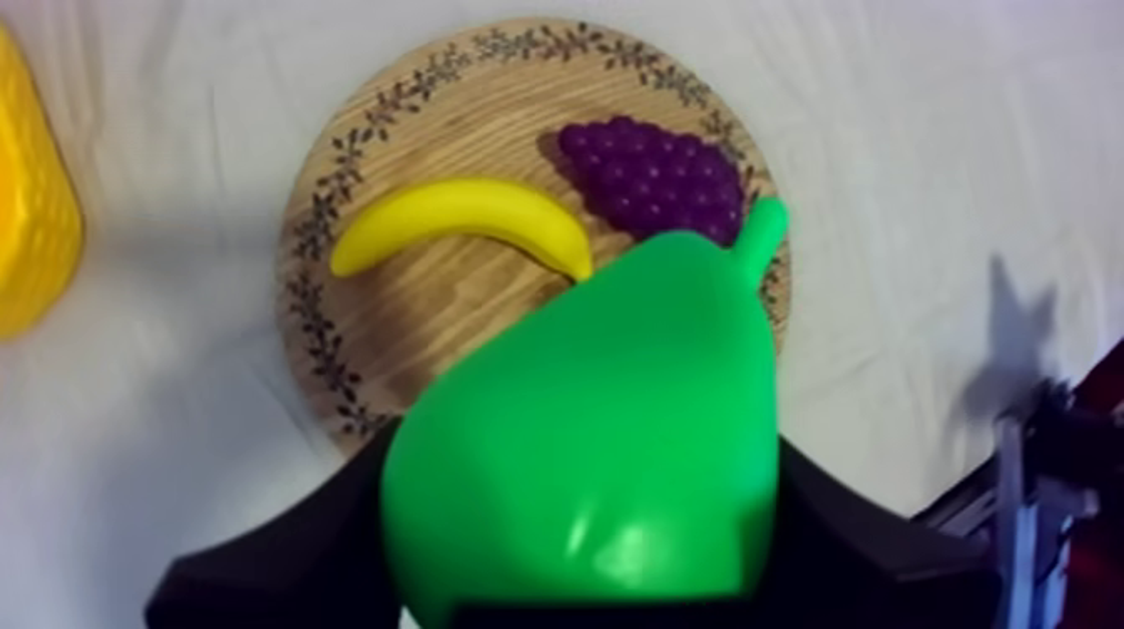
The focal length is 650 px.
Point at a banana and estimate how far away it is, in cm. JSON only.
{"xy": [494, 208], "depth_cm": 37.0}
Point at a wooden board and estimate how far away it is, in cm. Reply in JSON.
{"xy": [462, 112], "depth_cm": 39.3}
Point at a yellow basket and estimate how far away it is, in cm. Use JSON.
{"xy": [40, 219], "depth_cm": 25.0}
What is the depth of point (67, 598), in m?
0.333
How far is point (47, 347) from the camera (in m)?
0.336
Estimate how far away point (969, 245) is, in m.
0.490
